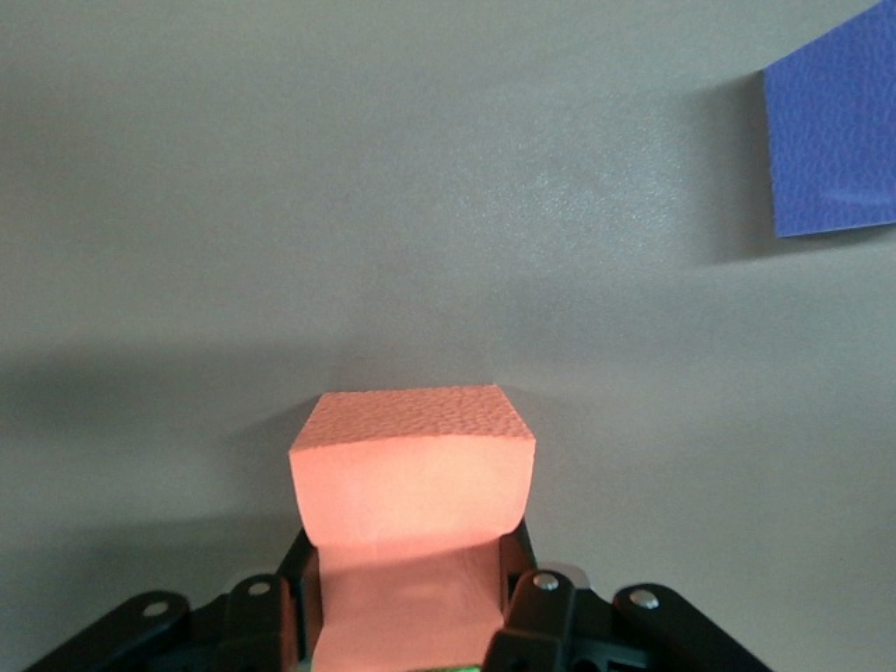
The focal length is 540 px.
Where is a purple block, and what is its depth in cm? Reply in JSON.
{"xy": [832, 90], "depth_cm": 16.3}
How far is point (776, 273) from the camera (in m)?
0.20
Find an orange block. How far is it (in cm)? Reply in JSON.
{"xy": [412, 479], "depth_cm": 13.3}
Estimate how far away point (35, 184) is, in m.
0.17
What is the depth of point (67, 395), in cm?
18.2
